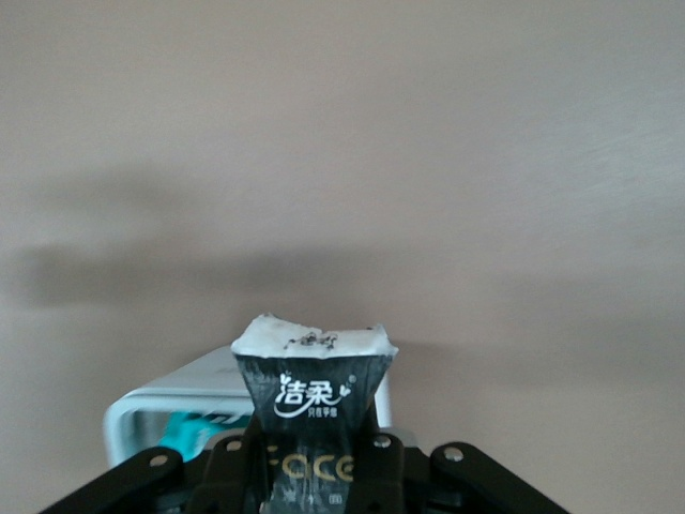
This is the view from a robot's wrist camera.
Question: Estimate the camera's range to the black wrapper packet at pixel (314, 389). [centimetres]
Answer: 11.4 centimetres

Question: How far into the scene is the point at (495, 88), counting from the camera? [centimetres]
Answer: 27.5 centimetres

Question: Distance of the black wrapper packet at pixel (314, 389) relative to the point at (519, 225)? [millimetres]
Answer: 218 millimetres

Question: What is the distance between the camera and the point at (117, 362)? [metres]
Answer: 0.381 metres

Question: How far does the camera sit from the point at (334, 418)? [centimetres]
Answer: 11.4 centimetres

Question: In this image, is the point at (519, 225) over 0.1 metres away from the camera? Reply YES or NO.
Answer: YES

